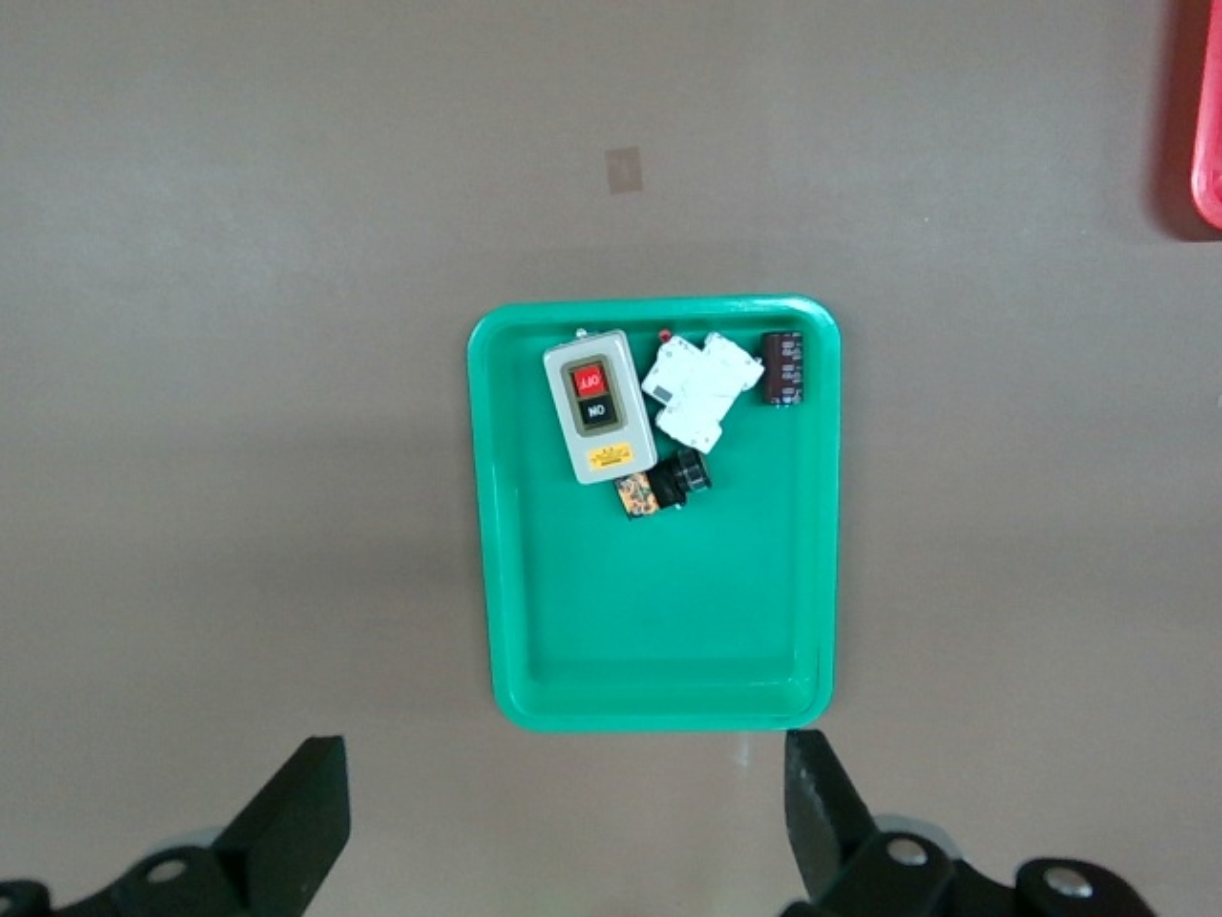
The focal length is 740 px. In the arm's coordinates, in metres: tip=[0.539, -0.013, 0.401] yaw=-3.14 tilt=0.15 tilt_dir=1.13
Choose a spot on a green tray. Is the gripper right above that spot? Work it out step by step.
Green tray: at (554, 650)
Spot straight below the gripper: (635, 440)
Error right in the picture ~ -0.069 m
Error up in the picture ~ -0.182 m
Picture right, in the arm's axes = (cos(yaw), sin(yaw)) = (cos(-3.14), sin(-3.14)) = (-1.000, -0.002)
Picture up, in the arm's axes = (-sin(yaw), cos(yaw)) = (0.002, -1.000)
Move = error right * picture right + error up * picture up = -0.069 * (-1.000, -0.002) + (-0.182) * (0.002, -1.000) = (0.069, 0.182) m
New position = tip + move = (0.539, -0.013) + (0.069, 0.182) = (0.608, 0.169) m
Distance to move = sqrt(0.069**2 + 0.182**2) = 0.195 m
Lined up (within 0.02 m)? 0.195 >= 0.02, so no
